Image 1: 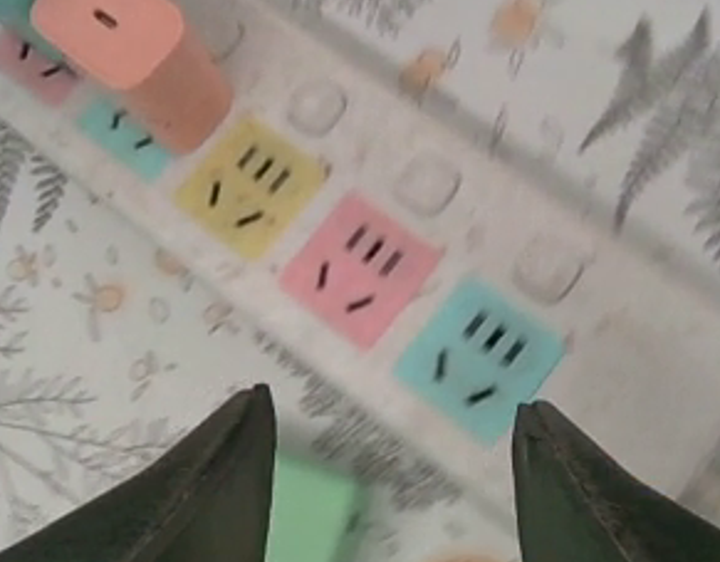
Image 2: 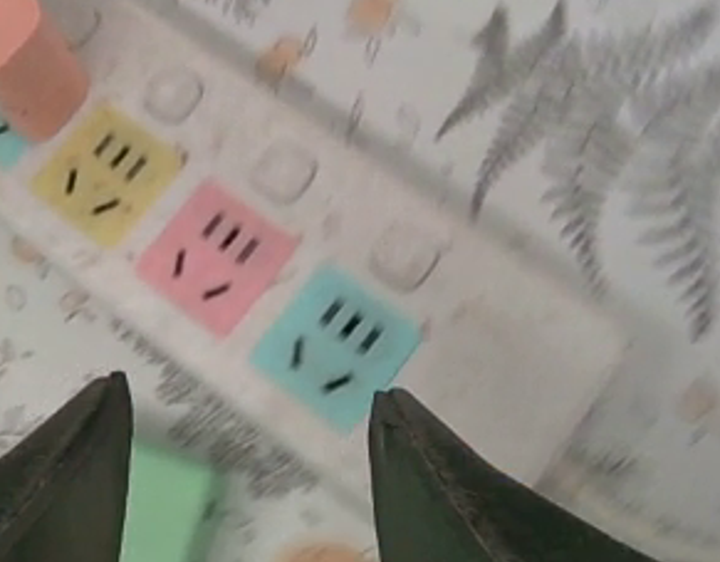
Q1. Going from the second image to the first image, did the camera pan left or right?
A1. Left

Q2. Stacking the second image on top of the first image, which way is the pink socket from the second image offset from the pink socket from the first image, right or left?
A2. Left

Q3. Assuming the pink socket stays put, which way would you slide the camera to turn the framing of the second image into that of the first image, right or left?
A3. Left

